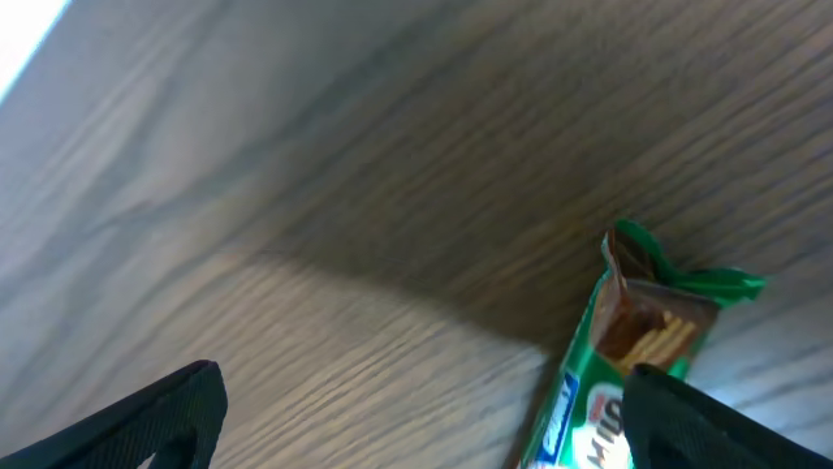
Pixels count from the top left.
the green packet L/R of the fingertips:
right
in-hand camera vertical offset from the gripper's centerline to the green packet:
up: 1 centimetre
